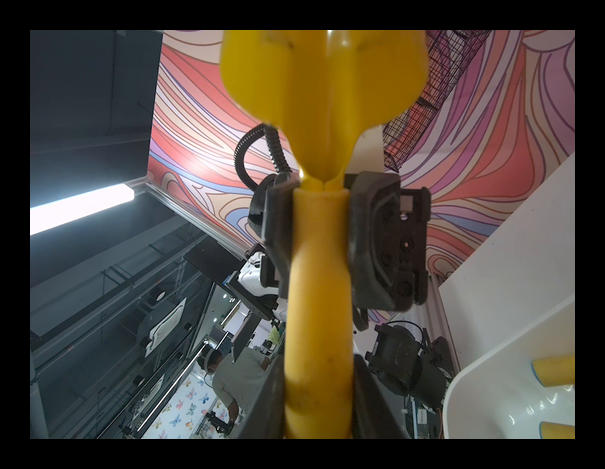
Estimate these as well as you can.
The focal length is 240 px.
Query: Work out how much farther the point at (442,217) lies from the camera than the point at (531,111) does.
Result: 5.5in
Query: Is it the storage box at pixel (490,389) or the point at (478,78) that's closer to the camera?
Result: the storage box at pixel (490,389)
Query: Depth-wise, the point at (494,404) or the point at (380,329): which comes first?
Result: the point at (494,404)
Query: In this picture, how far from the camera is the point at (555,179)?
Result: 16.7in
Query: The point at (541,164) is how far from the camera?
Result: 19.4in
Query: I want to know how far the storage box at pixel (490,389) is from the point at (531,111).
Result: 20.0in
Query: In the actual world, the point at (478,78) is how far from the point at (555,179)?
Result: 9.3in
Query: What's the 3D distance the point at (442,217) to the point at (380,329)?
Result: 13.8in
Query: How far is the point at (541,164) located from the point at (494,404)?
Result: 18.8in
